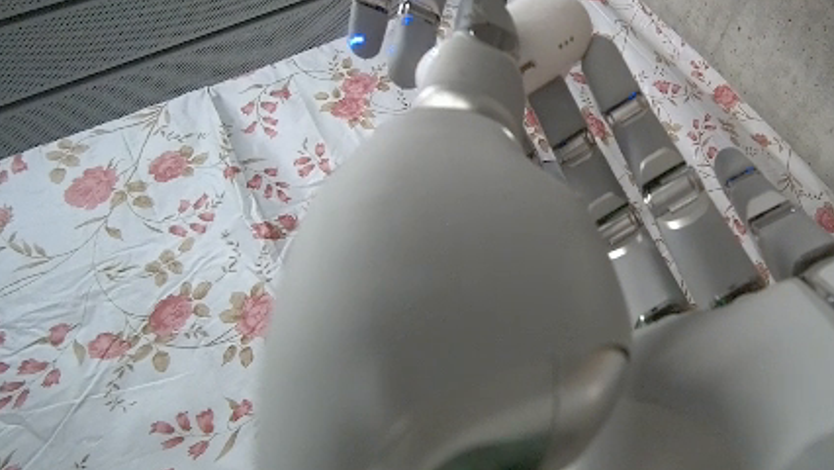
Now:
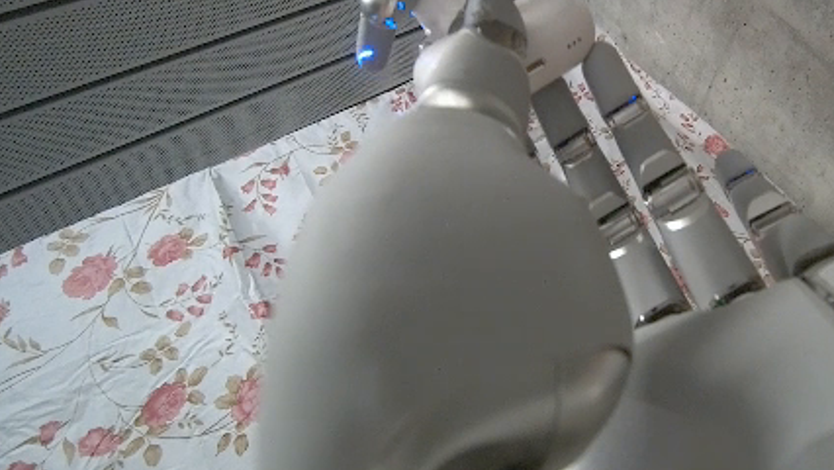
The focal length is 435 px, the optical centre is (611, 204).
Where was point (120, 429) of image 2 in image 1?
[128, 336]
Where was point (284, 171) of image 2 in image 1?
[285, 94]
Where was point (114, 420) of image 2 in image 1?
[122, 326]
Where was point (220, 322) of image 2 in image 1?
[223, 240]
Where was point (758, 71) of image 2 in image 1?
[774, 19]
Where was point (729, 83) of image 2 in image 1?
[743, 31]
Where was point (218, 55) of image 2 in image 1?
out of view
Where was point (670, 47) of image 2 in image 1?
out of view
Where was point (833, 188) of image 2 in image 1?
out of view
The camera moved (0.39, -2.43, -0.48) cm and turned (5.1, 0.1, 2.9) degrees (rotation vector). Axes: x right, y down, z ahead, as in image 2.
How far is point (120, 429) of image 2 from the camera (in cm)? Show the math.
Same point in image 1: (128, 336)
Lens distortion: small, but non-square pixels can throw off triangulation
Depth ≈ 55.2 cm
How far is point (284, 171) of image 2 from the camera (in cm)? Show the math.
Same point in image 1: (285, 94)
Lens distortion: small, but non-square pixels can throw off triangulation
Depth ≈ 76.9 cm
